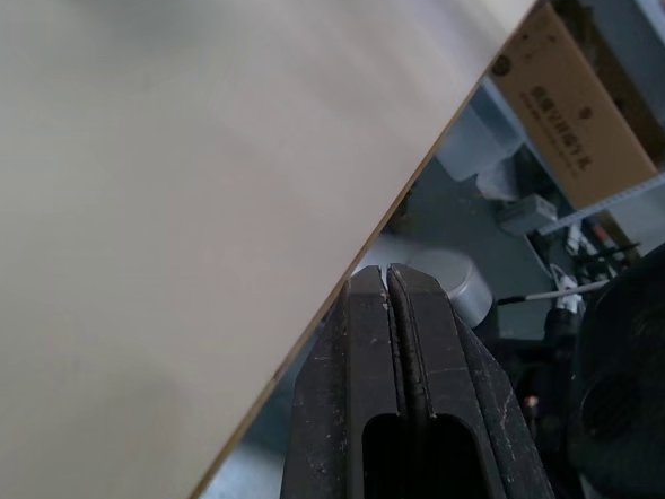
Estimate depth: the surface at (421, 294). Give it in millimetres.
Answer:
Roughly 79 millimetres.
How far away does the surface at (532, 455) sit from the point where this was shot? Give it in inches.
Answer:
Around 2.3 inches.
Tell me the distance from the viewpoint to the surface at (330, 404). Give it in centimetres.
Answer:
The depth is 6.3 centimetres.
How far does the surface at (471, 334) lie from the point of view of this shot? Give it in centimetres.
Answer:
The depth is 7.1 centimetres.
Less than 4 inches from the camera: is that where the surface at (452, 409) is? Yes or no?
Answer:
Yes.
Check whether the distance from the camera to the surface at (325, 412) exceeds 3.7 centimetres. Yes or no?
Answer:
Yes.
